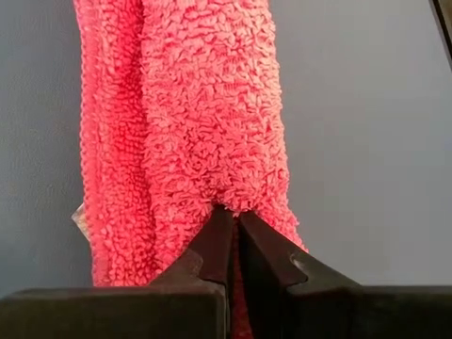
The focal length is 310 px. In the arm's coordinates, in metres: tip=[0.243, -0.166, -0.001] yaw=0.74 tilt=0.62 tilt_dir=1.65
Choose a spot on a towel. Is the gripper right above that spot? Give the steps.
Towel: pixel (227, 193)
Where the gripper would land: (204, 223)
Gap right in the picture ~ -0.005 m (measured in the arm's xy plane; from this camera angle, the point appears right of the landing spot)
Gap up in the picture ~ 0.011 m
Picture right, in the arm's axes = (cos(yaw), sin(yaw)) = (cos(0.74), sin(0.74)) = (0.738, 0.674)
Picture up, in the arm's axes = (-sin(yaw), cos(yaw)) = (-0.674, 0.738)
Move = gap right * picture right + gap up * picture up = -0.005 * (0.738, 0.674) + 0.011 * (-0.674, 0.738) = (-0.011, 0.005) m
Target = tip + move = (0.243, -0.166) + (-0.011, 0.005) = (0.232, -0.161) m
Length of the move = sqrt((-0.011)**2 + 0.005**2) = 0.012 m
Lined up (within 0.02 m)? 0.012 < 0.02, so yes
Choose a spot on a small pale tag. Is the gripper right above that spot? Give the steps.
Small pale tag: pixel (78, 218)
Where the gripper would land: (204, 223)
Gap right in the picture ~ -0.052 m
Gap up in the picture ~ 0.003 m
Picture right, in the arm's axes = (cos(yaw), sin(yaw)) = (cos(0.74), sin(0.74)) = (0.738, 0.674)
Picture up, in the arm's axes = (-sin(yaw), cos(yaw)) = (-0.674, 0.738)
Move = gap right * picture right + gap up * picture up = -0.052 * (0.738, 0.674) + 0.003 * (-0.674, 0.738) = (-0.040, -0.033) m
Target = tip + move = (0.243, -0.166) + (-0.040, -0.033) = (0.203, -0.199) m
Length of the move = sqrt((-0.040)**2 + (-0.033)**2) = 0.052 m
Lined up (within 0.02 m)? 0.052 >= 0.02, so no
